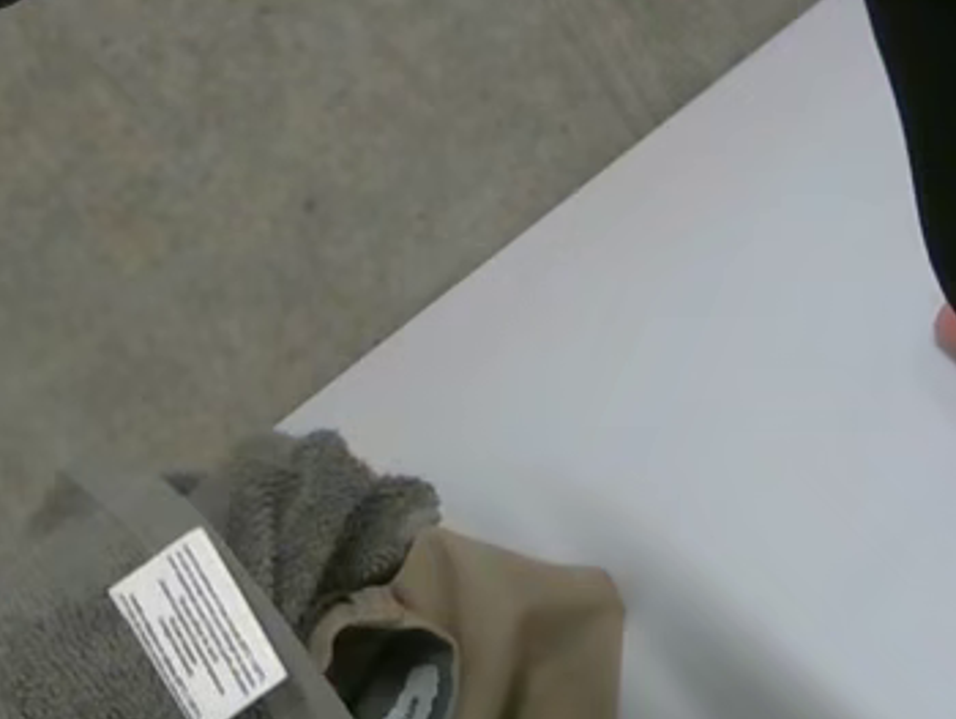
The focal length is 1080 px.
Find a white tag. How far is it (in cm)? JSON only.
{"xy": [181, 605], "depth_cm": 27.4}
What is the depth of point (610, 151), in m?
0.704
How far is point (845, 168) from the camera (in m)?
0.480
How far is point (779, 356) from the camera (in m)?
0.389
